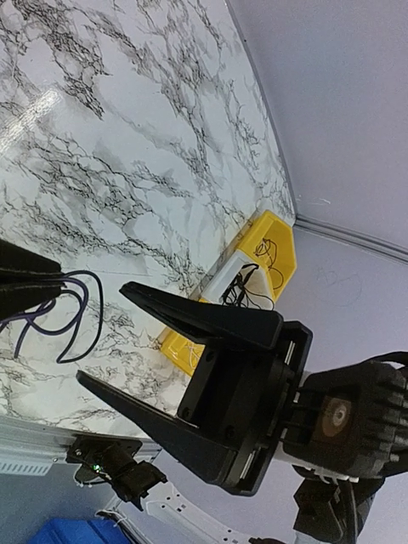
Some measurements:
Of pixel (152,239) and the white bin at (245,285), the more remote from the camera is the white bin at (245,285).
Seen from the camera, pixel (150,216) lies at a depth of 39.6 centimetres.
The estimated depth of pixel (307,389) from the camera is 11.0 centimetres.
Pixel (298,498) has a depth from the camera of 16.5 centimetres.
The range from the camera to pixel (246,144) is 50.1 centimetres.
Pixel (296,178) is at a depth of 68.8 centimetres.
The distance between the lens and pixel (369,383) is 7.4 centimetres.
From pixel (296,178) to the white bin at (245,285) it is 32.6 centimetres.
